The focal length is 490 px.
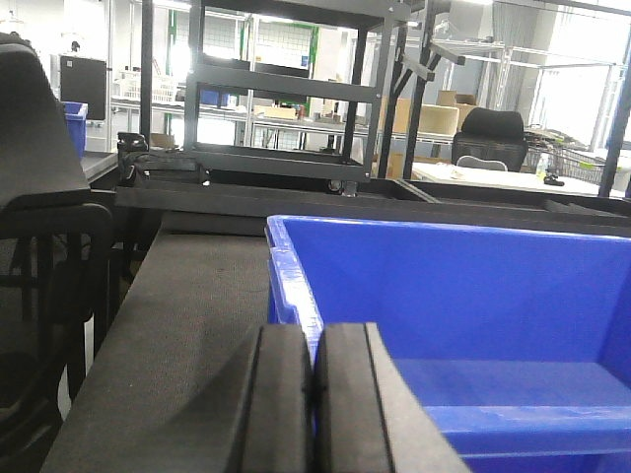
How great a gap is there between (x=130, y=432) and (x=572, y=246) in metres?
0.52

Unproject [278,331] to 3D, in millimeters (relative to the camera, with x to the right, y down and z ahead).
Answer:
(-5, 24, 102)

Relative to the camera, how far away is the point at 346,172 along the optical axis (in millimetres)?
1755

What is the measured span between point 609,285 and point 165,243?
2.391 feet

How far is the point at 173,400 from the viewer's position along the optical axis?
0.48 m

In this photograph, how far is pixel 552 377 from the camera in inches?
22.84

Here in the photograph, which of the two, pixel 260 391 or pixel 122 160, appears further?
pixel 122 160

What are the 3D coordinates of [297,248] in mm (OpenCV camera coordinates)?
(-8, 38, 540)

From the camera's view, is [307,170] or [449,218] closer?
[449,218]

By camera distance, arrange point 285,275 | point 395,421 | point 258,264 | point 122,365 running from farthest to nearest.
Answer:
1. point 258,264
2. point 122,365
3. point 285,275
4. point 395,421

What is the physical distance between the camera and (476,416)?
0.756 ft

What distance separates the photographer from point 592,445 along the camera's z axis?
0.772ft

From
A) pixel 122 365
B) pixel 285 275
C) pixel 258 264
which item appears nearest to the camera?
pixel 285 275

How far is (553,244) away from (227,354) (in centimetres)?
40.5

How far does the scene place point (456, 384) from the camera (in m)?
0.55

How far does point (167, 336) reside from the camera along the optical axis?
1.973ft

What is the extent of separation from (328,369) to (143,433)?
40.5cm

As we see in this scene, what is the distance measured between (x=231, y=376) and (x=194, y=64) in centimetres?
167.5

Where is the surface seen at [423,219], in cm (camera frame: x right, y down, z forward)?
(26.3, 1.1, 108.0)

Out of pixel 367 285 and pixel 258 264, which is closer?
pixel 367 285

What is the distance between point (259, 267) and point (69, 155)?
35.2 cm

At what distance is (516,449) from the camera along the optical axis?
0.23 metres

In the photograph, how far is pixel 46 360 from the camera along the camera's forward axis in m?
0.80
